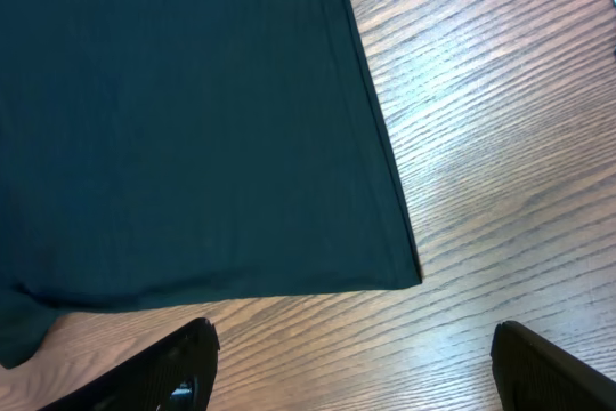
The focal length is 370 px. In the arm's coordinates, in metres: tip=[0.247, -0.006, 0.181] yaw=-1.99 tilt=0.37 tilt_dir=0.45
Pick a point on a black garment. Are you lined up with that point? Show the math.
Black garment: pixel (195, 183)
Where the gripper would land: (428, 203)
Offset right in the picture ≈ -0.209 m
Offset up in the picture ≈ 0.005 m
Picture right, in the arm's axes = (cos(yaw), sin(yaw)) = (cos(-1.99), sin(-1.99)) = (-0.407, -0.913)
Picture up, in the arm's axes = (-sin(yaw), cos(yaw)) = (0.913, -0.407)
Move = offset right × picture right + offset up × picture up = -0.209 × (-0.407, -0.913) + 0.005 × (0.913, -0.407) = (0.090, 0.189) m
New position = tip + move = (0.247, -0.006) + (0.090, 0.189) = (0.337, 0.183) m
Distance to move = √(0.090² + 0.189²) = 0.209 m
Lined up (within 0.02 m)? 0.209 ≥ 0.02, so no
